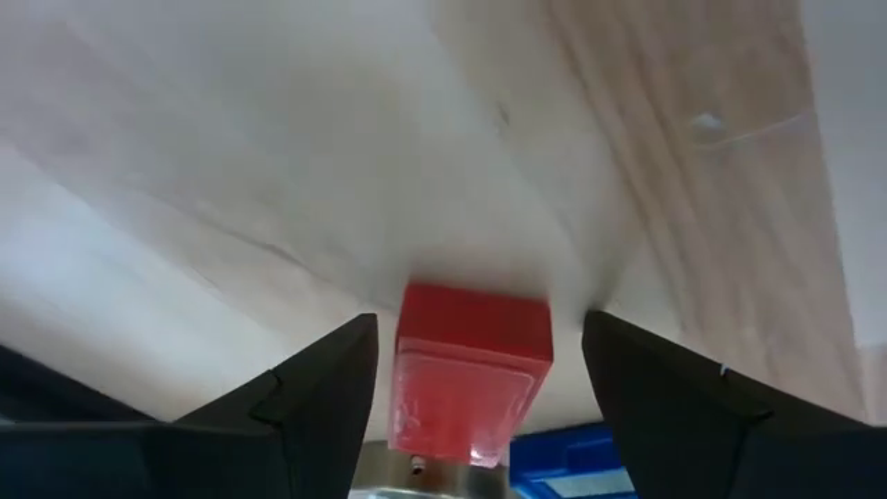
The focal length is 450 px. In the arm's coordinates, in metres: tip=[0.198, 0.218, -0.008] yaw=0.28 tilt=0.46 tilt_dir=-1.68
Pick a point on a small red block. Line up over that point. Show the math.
Small red block: at (471, 363)
Spot straight below the gripper: (487, 332)
Gap right in the image ≈ -0.002 m
Gap up in the image ≈ -0.001 m
Image right, in the arm's axes = (cos(yaw), sin(yaw)) = (cos(0.28), sin(0.28)) = (0.961, 0.276)
Image up, in the arm's axes = (-sin(yaw), cos(yaw)) = (-0.276, 0.961)
Move = gap right × image right + gap up × image up = -0.002 × (0.961, 0.276) + (-0.001) × (-0.276, 0.961) = (-0.002, -0.002) m
Goal = tip + move = (0.198, 0.218) + (-0.002, -0.002) = (0.196, 0.216) m
Length of the move = √((-0.002)² + (-0.002)²) = 0.003 m
Already lined up (within 0.02 m)? 0.003 < 0.02, so yes
